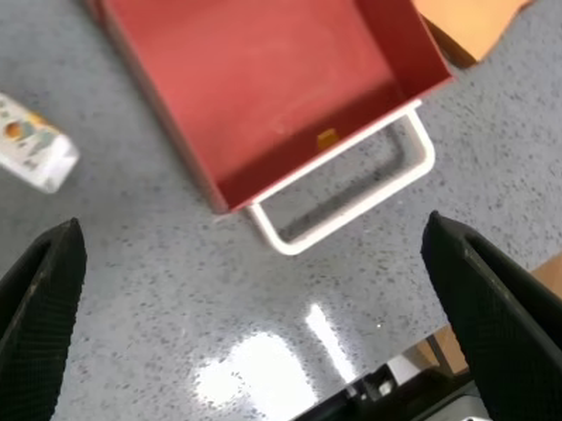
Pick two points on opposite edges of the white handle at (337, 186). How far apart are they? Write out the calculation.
True size ~ 15.1 cm
Edge pixels: (264, 233), (426, 131)
Size in the image = sqrt((426 - 264)**2 + (233 - 131)**2) = 191 px
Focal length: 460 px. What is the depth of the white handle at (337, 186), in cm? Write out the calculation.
Depth = focal length * true size / size in the image = 460 * 15.1 / 191 = 36.4 cm
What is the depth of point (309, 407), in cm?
37.2
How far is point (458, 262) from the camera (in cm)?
10.6
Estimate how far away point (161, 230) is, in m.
0.36
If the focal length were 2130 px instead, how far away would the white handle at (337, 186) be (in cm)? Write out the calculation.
Depth = focal length * true size / size in the image = 2130 * 15.1 / 191 = 168.4 cm
